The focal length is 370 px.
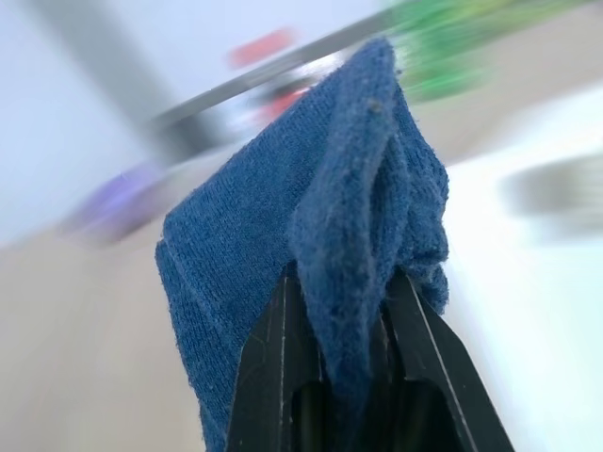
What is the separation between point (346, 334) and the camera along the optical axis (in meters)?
0.06

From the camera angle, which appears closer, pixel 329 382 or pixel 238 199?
pixel 329 382

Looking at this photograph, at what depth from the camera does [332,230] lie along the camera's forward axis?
6.2 cm

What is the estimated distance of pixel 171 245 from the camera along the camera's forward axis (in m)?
0.11

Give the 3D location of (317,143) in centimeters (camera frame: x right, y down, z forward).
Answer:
(0.5, -2.1, 9.5)

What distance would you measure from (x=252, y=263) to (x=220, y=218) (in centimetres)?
1.8

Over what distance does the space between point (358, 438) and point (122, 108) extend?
91.3 centimetres

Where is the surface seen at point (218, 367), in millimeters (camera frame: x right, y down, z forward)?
(-21, 37, 97)

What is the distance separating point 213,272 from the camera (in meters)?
0.10

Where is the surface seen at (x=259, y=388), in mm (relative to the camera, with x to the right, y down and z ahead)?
(-6, 25, 56)

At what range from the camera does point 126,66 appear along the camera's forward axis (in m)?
0.81

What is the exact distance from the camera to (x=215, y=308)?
0.329ft

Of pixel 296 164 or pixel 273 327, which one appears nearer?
pixel 273 327

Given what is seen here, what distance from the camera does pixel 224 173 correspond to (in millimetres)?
112

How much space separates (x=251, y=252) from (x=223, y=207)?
0.02 meters

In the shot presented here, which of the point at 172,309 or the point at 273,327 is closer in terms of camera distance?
the point at 273,327

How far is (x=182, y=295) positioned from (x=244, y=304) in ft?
0.07

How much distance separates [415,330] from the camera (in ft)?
0.21

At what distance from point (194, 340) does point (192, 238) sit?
29 millimetres

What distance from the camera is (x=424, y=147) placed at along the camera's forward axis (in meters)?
0.09
